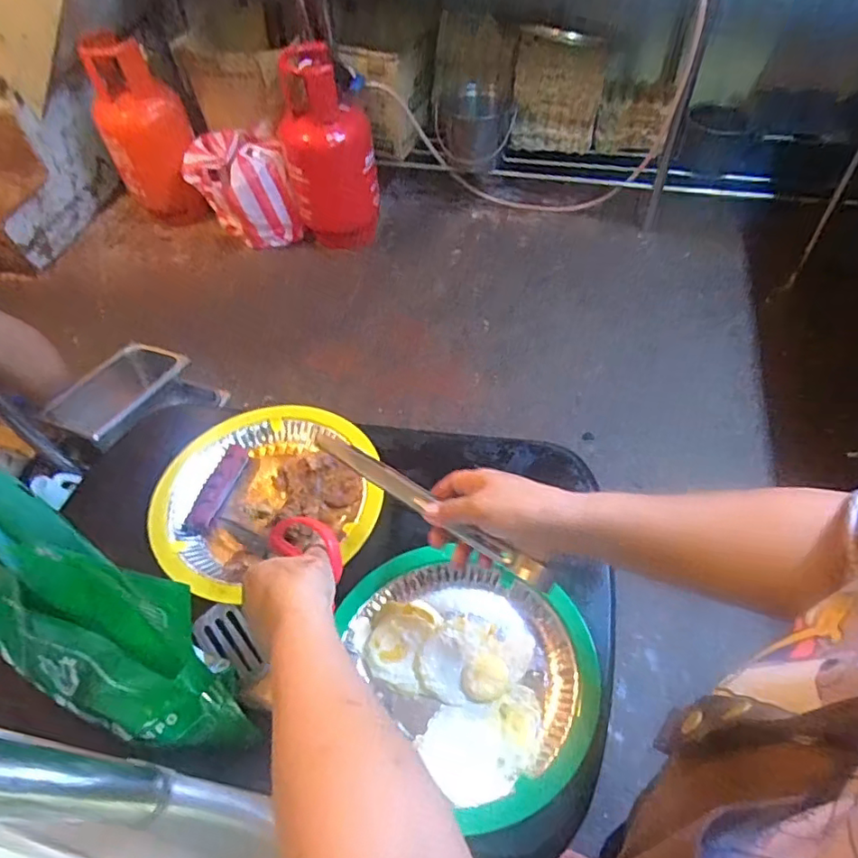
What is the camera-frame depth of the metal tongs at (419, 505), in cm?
49.6
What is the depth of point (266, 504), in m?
0.626
